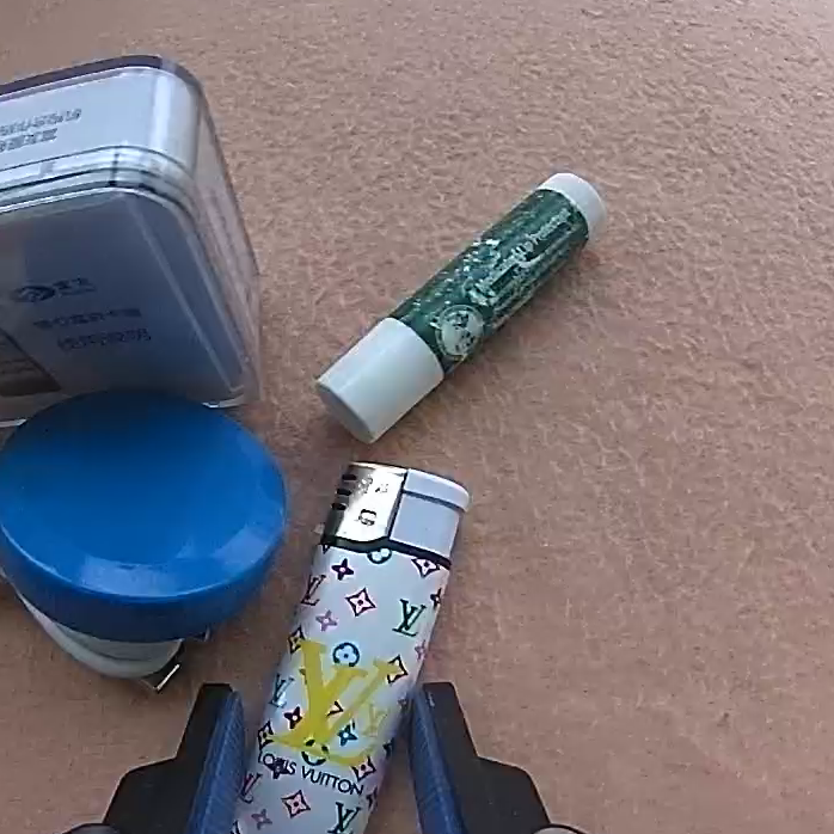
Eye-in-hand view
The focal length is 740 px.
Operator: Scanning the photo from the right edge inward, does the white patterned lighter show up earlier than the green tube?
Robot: no
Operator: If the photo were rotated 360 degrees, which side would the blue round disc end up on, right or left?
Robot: left
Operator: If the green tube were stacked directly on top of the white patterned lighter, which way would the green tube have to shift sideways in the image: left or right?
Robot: left
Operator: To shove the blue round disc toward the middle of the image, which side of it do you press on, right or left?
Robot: left
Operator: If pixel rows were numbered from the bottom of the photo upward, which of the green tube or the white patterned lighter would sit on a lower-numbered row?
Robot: the white patterned lighter
